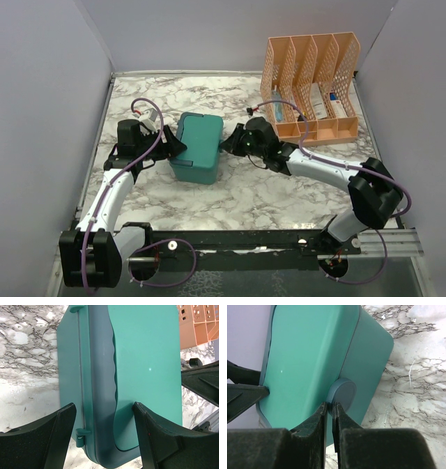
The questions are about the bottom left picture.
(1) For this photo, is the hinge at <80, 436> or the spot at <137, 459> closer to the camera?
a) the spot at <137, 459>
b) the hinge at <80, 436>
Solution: b)
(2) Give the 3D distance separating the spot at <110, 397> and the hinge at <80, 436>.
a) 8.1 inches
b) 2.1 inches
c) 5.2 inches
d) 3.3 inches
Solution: b)
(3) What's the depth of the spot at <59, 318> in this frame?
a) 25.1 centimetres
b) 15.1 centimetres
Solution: a)
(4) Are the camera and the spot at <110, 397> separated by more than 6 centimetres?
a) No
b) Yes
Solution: b)
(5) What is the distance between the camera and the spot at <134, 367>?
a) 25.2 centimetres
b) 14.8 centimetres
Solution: b)
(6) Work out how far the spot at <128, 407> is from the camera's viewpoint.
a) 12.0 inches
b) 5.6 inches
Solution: b)
